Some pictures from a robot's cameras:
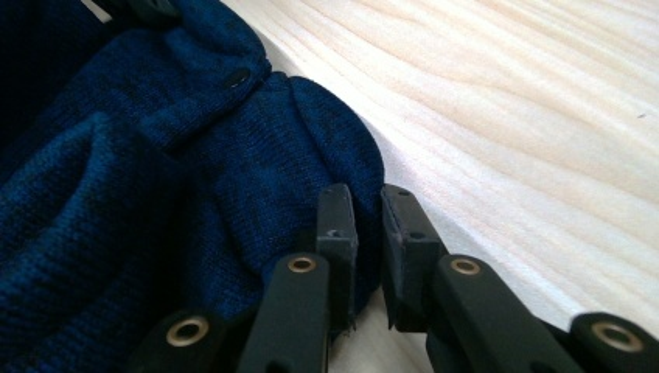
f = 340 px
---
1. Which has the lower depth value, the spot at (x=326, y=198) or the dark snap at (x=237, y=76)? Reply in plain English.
Comparing the spot at (x=326, y=198) with the dark snap at (x=237, y=76), the nearer to the camera is the spot at (x=326, y=198).
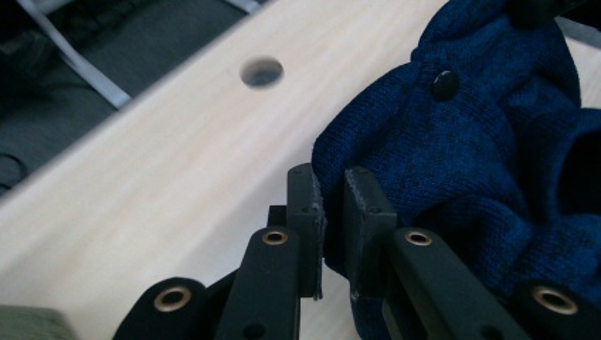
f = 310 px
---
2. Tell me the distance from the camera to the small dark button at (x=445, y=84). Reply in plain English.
Measured from the camera, the small dark button at (x=445, y=84) is 0.12 m away.
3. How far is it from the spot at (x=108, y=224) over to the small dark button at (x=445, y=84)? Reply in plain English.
A string stretched from the spot at (x=108, y=224) to the small dark button at (x=445, y=84) would measure 0.30 m.
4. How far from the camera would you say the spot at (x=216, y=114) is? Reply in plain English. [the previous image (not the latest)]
The spot at (x=216, y=114) has a depth from the camera of 0.11 m.
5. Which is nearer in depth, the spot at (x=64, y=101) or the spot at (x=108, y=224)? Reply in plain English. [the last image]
The nearer to the camera, of the spot at (x=64, y=101) and the spot at (x=108, y=224), is the spot at (x=108, y=224).
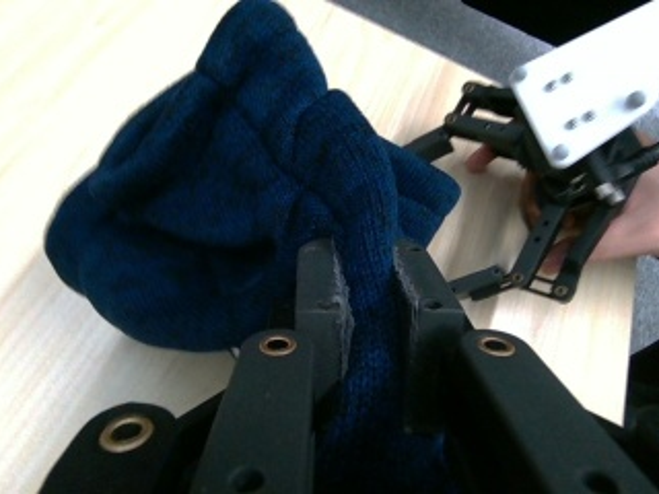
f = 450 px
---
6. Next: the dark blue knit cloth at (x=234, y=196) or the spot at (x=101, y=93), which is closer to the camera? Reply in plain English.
Between the dark blue knit cloth at (x=234, y=196) and the spot at (x=101, y=93), the one that comes first in depth is the dark blue knit cloth at (x=234, y=196).
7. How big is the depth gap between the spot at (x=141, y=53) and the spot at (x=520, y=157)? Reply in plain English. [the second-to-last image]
The spot at (x=141, y=53) is farther from the camera than the spot at (x=520, y=157) by 1.28 m.
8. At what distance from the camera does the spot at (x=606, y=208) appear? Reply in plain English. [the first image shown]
The distance between the lens and the spot at (x=606, y=208) is 0.11 m.
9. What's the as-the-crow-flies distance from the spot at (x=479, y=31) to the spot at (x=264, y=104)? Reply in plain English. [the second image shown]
The estimated distance from the spot at (x=264, y=104) to the spot at (x=479, y=31) is 0.24 m.
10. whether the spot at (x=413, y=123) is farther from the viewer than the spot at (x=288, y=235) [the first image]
yes
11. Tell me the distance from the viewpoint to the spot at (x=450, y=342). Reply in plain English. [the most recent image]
The spot at (x=450, y=342) has a depth from the camera of 0.08 m.
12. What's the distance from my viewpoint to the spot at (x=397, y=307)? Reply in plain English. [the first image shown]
The spot at (x=397, y=307) lies at roughly 0.07 m from the camera.
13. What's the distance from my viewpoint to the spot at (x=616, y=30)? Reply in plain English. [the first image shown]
Relative to the camera, the spot at (x=616, y=30) sits at a depth of 0.14 m.
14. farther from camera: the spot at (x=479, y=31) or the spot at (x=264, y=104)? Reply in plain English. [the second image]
Between the spot at (x=479, y=31) and the spot at (x=264, y=104), the object deeper in the scene is the spot at (x=264, y=104).
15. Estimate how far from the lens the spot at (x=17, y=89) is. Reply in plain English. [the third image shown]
Along the camera's viewing axis, the spot at (x=17, y=89) is 0.29 m out.
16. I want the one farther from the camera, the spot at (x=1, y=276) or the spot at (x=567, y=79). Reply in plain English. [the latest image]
Between the spot at (x=1, y=276) and the spot at (x=567, y=79), the greater distance from the camera belongs to the spot at (x=1, y=276).
